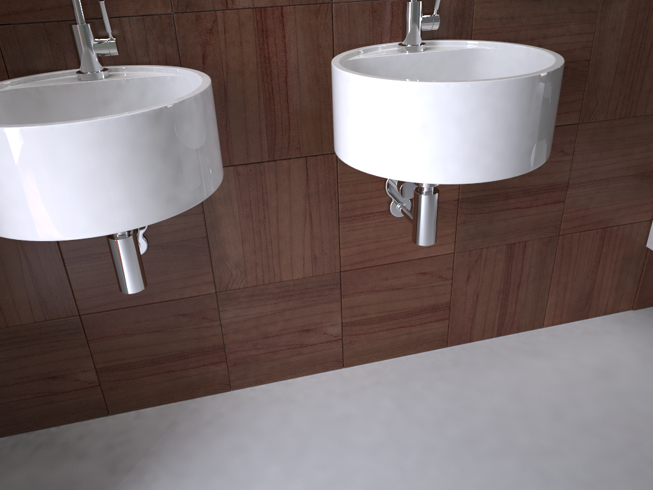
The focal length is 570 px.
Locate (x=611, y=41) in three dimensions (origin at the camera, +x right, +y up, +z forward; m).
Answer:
(0.68, 0.48, 1.34)

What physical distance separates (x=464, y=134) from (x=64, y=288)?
0.94m

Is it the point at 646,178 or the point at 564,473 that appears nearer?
the point at 564,473

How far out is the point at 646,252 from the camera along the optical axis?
169cm

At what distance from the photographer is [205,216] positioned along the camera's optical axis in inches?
50.6

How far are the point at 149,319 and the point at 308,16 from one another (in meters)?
0.78

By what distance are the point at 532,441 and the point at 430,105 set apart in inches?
34.9

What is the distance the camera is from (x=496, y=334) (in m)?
1.69

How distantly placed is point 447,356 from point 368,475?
1.55 ft

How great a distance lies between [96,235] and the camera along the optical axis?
2.67ft

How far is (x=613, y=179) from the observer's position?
1532mm

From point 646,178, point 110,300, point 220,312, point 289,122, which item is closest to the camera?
point 289,122

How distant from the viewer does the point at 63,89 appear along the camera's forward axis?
1.02 m

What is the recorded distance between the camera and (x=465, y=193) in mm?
1432

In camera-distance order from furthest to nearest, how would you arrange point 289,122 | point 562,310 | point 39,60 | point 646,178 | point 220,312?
point 562,310
point 646,178
point 220,312
point 289,122
point 39,60

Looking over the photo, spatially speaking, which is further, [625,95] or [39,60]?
[625,95]

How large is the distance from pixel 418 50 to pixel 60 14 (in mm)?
685

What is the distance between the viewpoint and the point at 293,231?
136 centimetres

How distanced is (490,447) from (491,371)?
0.27 meters

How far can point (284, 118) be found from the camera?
4.03 ft

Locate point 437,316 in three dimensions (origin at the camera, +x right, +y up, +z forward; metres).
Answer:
(0.31, -0.20, 1.59)

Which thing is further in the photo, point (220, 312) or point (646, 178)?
point (646, 178)

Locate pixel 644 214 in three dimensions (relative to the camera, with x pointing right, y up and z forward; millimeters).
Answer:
(909, 87, 1617)
